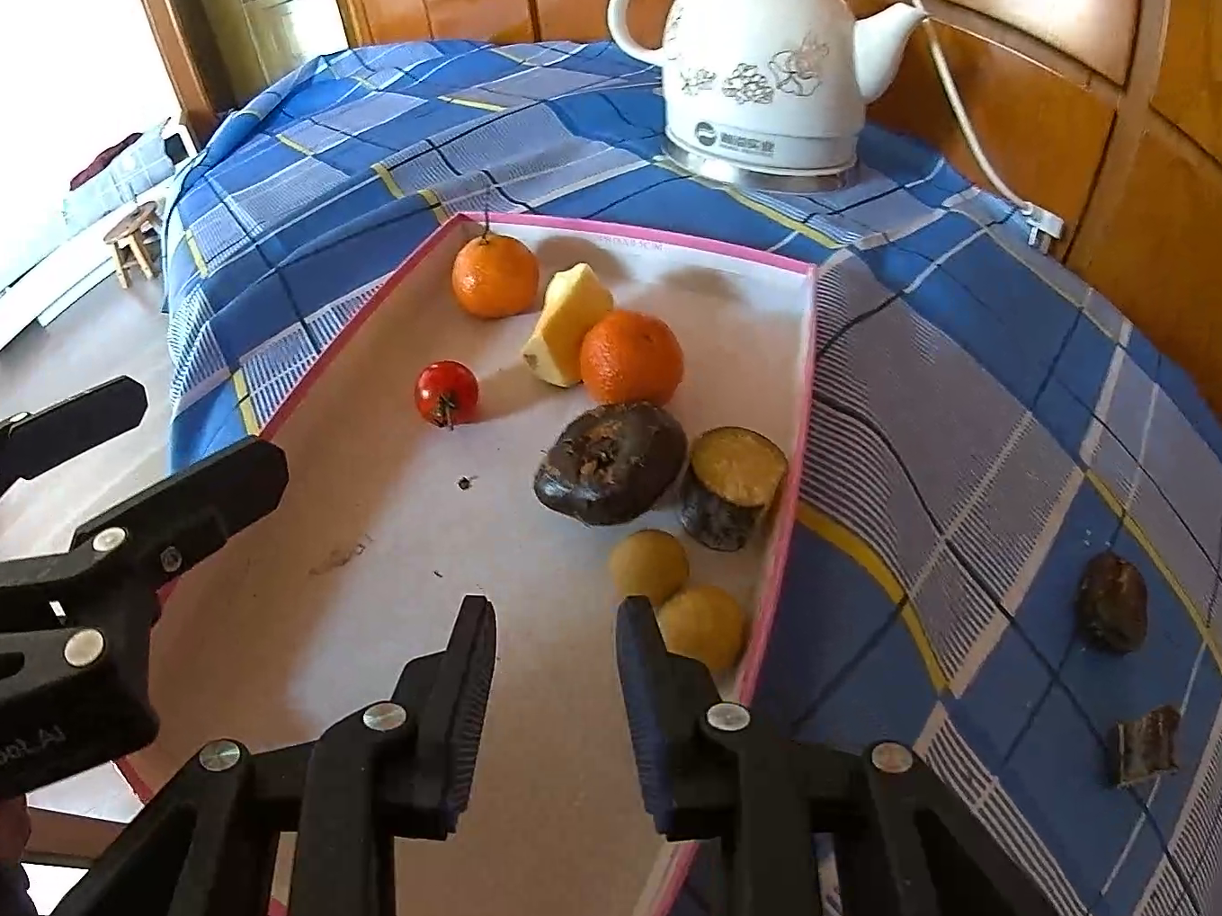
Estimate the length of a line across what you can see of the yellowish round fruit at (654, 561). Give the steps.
Actual size ≈ 2.3 cm
Edge pixels: (619, 592), (678, 541)
Size in pixels = √((678 − 619)² + (592 − 541)²) = 78 px
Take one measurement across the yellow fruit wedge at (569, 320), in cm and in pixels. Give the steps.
Actual size ≈ 4.9 cm
Edge pixels: (543, 379), (592, 269)
Size in pixels = √((592 − 543)² + (379 − 269)²) = 120 px
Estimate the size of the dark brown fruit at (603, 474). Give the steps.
Actual size ≈ 4.5 cm
Edge pixels: (572, 516), (657, 406)
Size in pixels = √((657 − 572)² + (516 − 406)²) = 139 px
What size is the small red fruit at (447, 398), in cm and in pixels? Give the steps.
Actual size ≈ 2.6 cm
Edge pixels: (447, 360), (447, 427)
Size in pixels = 427 − 360 = 67 px
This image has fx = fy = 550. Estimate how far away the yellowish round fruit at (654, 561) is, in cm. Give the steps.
Distance from the camera = focal length × actual size ÷ size in pixels = 550 × 2.3 ÷ 78 = 16.2 cm
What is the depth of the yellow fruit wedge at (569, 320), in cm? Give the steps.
Distance from the camera = focal length × actual size ÷ size in pixels = 550 × 4.9 ÷ 120 = 22.5 cm
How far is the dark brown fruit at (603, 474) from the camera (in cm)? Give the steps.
Distance from the camera = focal length × actual size ÷ size in pixels = 550 × 4.5 ÷ 139 = 17.8 cm
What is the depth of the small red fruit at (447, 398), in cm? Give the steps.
Distance from the camera = focal length × actual size ÷ size in pixels = 550 × 2.6 ÷ 67 = 21.3 cm
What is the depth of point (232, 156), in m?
0.555
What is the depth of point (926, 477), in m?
0.188
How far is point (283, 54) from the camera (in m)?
2.885
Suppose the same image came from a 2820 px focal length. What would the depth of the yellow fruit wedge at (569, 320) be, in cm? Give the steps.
Distance from the camera = focal length × actual size ÷ size in pixels = 2820 × 4.9 ÷ 120 = 115.2 cm
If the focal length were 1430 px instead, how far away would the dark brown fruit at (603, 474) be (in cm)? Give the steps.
Distance from the camera = focal length × actual size ÷ size in pixels = 1430 × 4.5 ÷ 139 = 46.3 cm
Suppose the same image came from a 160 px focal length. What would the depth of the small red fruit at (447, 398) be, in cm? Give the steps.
Distance from the camera = focal length × actual size ÷ size in pixels = 160 × 2.6 ÷ 67 = 6.2 cm
